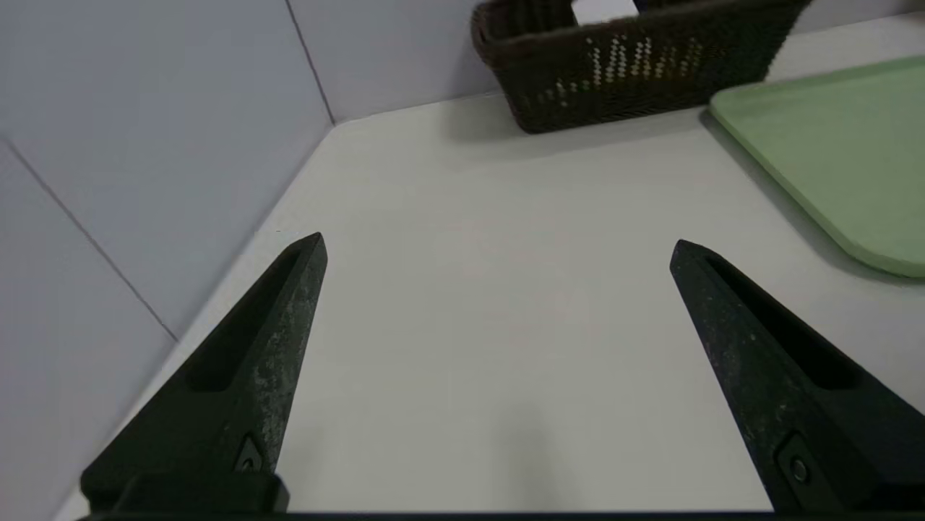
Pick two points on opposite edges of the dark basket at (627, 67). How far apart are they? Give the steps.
True size ≈ 25.3 cm
Edges: (489, 66), (769, 66)
Size in the image = 769 - 489 = 280 px
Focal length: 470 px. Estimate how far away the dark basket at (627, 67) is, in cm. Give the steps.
Distance from the camera = focal length · true size / size in the image = 470 · 25.3 / 280 = 42.5 cm
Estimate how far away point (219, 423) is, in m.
0.068
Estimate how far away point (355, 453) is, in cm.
22.4
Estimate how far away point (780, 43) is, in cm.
39.5
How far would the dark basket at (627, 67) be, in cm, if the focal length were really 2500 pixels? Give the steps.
Distance from the camera = focal length · true size / size in the image = 2500 · 25.3 / 280 = 225.9 cm
